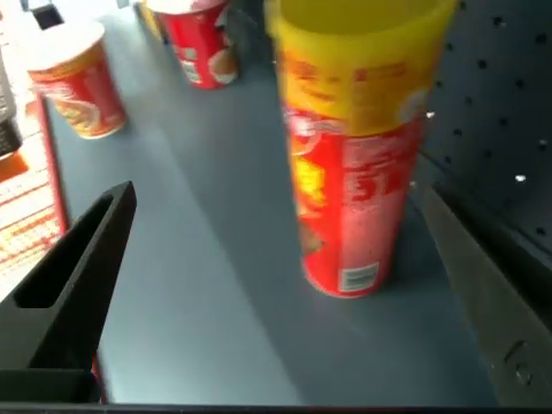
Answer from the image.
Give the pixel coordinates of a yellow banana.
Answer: not in frame
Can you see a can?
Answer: yes
